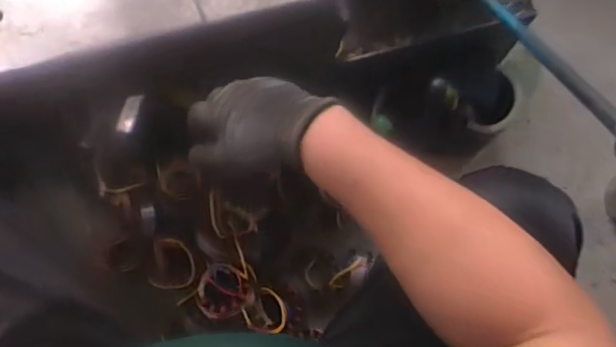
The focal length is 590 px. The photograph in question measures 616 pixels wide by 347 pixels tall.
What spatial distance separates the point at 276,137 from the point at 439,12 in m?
0.361

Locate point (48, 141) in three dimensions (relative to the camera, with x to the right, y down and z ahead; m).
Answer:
(-0.371, -0.045, 0.853)

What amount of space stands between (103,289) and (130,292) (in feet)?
0.122

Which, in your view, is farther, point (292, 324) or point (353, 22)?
point (292, 324)

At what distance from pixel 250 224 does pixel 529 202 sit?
45.9 cm

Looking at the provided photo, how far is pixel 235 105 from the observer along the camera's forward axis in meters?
0.506

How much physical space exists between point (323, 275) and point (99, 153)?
0.386m

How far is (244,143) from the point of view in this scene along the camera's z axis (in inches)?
19.73

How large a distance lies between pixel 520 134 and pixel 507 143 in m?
0.027

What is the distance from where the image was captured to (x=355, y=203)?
0.471 m

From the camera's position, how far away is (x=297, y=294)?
902 mm

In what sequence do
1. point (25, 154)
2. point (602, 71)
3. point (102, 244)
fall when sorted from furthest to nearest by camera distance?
point (602, 71)
point (102, 244)
point (25, 154)

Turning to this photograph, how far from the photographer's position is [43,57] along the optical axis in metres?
0.599

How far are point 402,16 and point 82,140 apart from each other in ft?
1.604

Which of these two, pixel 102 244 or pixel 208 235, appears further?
pixel 102 244

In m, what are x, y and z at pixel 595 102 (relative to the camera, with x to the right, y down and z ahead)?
(0.187, -0.047, 0.384)

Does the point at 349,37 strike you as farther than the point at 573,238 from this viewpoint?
Yes

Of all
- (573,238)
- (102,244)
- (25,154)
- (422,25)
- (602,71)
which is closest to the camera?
(573,238)

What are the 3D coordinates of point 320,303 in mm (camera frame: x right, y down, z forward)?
(19, 202, 919)

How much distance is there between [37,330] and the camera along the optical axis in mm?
607

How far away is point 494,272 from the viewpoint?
1.409 feet

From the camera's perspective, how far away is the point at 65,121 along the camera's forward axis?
0.851 m

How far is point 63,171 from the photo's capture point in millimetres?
880
